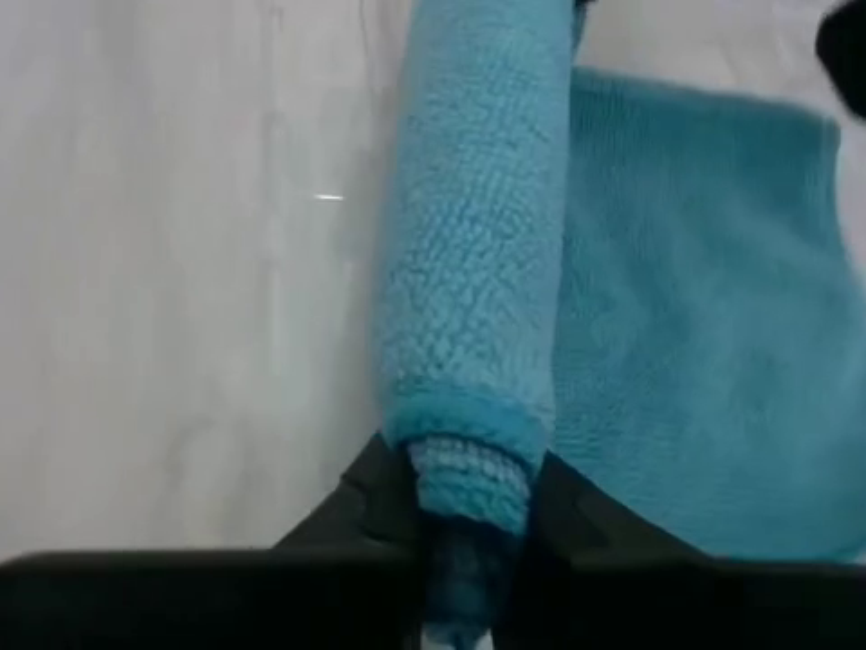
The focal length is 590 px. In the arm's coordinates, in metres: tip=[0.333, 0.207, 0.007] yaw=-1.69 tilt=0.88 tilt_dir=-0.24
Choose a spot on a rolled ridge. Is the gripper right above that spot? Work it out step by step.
Rolled ridge: at (464, 473)
Going straight down, the gripper lands at: (457, 426)
Offset right in the picture ≈ -0.008 m
Offset up in the picture ≈ -0.018 m
Picture right, in the arm's axes = (cos(yaw), sin(yaw)) = (cos(-1.69), sin(-1.69)) = (-0.119, -0.993)
Picture up, in the arm's axes = (-sin(yaw), cos(yaw)) = (0.993, -0.119)
Move = offset right · picture right + offset up · picture up = -0.008 · (-0.119, -0.993) + (-0.018) · (0.993, -0.119) = (-0.017, 0.010) m
Goal = tip + move = (0.333, 0.207) + (-0.017, 0.010) = (0.316, 0.217) m
Distance to move = √((-0.017)² + 0.010²) = 0.01972 m
Lined up (within 0.02 m)? 0.01972 < 0.02, so yes
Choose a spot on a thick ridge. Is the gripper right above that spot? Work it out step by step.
Thick ridge: at (479, 235)
Going straight down, the gripper lands at: (457, 426)
Offset right in the picture ≈ -0.004 m
Offset up in the picture ≈ 0.018 m
Picture right, in the arm's axes = (cos(yaw), sin(yaw)) = (cos(-1.69), sin(-1.69)) = (-0.119, -0.993)
Picture up, in the arm's axes = (-sin(yaw), cos(yaw)) = (0.993, -0.119)
Move = offset right · picture right + offset up · picture up = -0.004 · (-0.119, -0.993) + 0.018 · (0.993, -0.119) = (0.018, 0.002) m
Goal = tip + move = (0.333, 0.207) + (0.018, 0.002) = (0.351, 0.209) m
Distance to move = √(0.018² + 0.002²) = 0.018 m
Lined up (within 0.02 m)? 0.018 < 0.02, so yes
